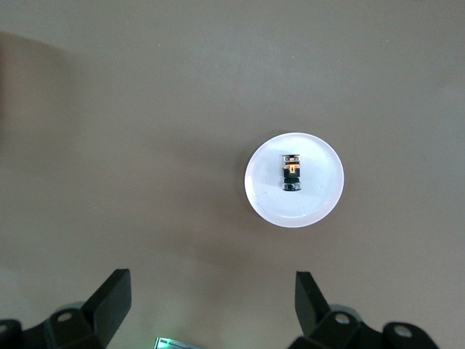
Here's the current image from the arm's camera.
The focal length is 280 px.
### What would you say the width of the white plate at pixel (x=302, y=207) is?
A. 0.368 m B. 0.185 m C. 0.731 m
B

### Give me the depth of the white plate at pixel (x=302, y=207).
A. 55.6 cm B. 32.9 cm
A

